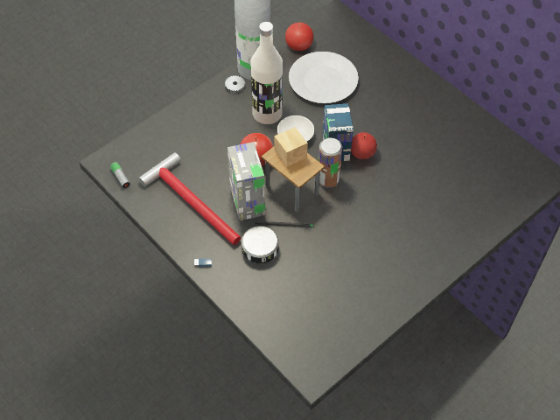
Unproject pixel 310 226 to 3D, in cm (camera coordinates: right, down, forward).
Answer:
(7.0, 3.8, 206.6)

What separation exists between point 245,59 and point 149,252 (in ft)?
3.337

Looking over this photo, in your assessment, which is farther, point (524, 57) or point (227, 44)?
point (227, 44)

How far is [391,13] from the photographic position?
2348 mm

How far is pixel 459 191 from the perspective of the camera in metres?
2.129

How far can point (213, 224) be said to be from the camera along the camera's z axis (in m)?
2.054

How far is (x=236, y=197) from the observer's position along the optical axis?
6.656 ft

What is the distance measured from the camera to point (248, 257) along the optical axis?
2.003m

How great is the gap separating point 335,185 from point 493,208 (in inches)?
14.82

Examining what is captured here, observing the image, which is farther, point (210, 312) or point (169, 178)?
point (210, 312)

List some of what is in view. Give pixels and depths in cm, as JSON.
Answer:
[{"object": "box", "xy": [247, 180], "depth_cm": 195.7}, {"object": "block", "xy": [290, 146], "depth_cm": 199.1}]

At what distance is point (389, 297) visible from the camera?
6.454 ft

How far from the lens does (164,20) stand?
3691mm

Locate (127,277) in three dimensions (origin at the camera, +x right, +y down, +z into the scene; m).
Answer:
(-0.516, 0.229, 3.000)

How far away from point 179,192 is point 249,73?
0.409m

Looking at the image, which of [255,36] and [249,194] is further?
[255,36]

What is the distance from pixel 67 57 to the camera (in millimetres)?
3572

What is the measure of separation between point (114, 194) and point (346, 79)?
0.676m
